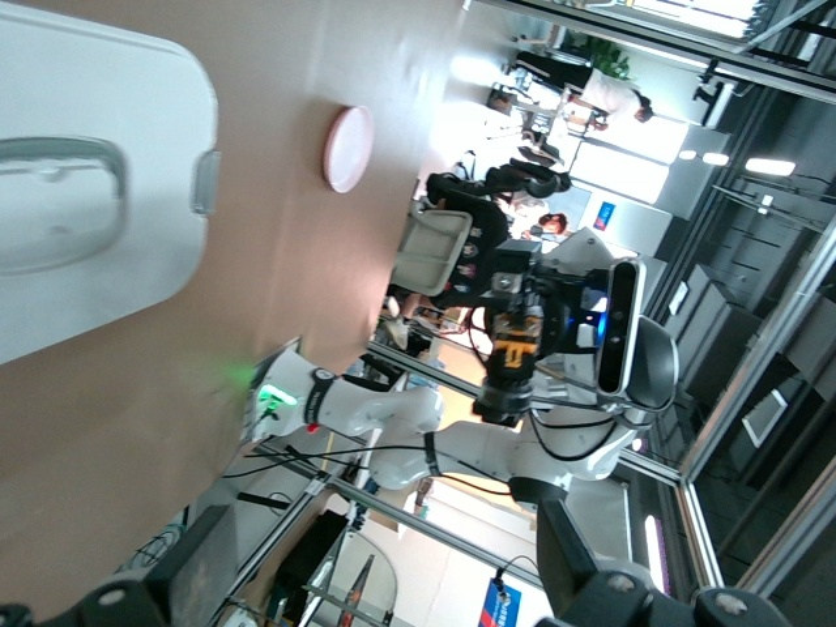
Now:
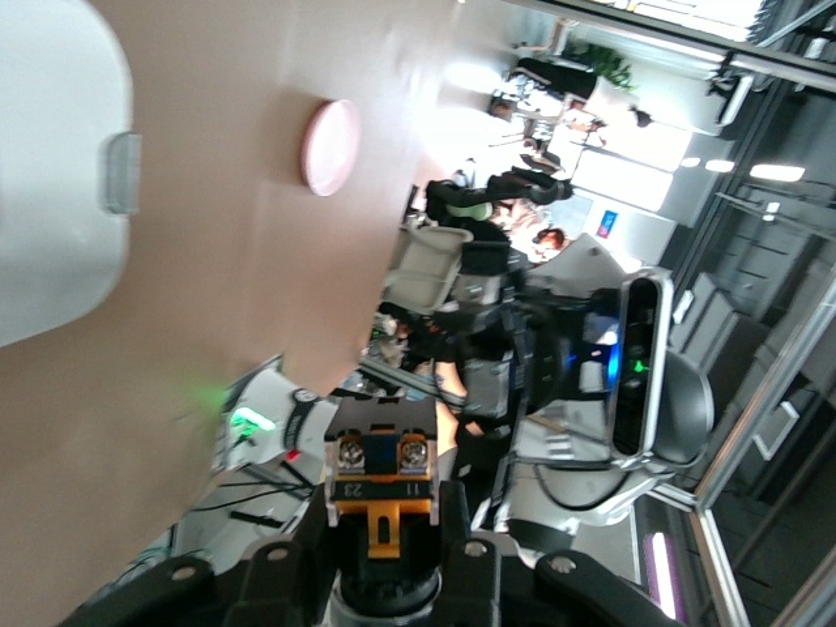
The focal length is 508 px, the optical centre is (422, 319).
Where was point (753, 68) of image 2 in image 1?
[735, 75]
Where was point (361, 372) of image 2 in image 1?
[365, 359]
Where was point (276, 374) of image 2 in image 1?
[296, 354]
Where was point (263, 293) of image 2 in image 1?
[287, 280]
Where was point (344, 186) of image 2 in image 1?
[359, 183]
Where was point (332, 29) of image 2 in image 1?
[352, 42]
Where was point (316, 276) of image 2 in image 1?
[332, 265]
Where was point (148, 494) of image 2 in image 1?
[188, 459]
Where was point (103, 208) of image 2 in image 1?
[192, 209]
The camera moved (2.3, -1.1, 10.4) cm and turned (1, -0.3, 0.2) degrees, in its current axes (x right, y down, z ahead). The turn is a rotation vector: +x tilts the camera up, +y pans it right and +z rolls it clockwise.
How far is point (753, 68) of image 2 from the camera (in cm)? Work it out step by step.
Match in image 1: (735, 75)
Lens distortion: small
With the camera's turn undone = (735, 75) rotated by (-1, 0.3, -0.2) degrees = (735, 84)
Disparity in x = 735 - 753 = -18 px
Pixels from centre = 735 - 422 = 313 px
Depth = (focal length * move right - pixels from centre * move ahead) / disparity = (508 * 2.3 - 313 * 10.4) / (-18) = (1168.4 - 3255.2) / (-18) = -2086.8 / (-18) = 115.9 cm
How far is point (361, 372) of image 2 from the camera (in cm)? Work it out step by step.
Match in image 1: (365, 359)
Lens distortion: small
With the camera's turn undone = (365, 359) rotated by (-1, 0.3, -0.2) degrees = (368, 368)
Disparity in x = 368 - 361 = 7 px, too small to triangulate
Depth by eye ~ 174.8 cm
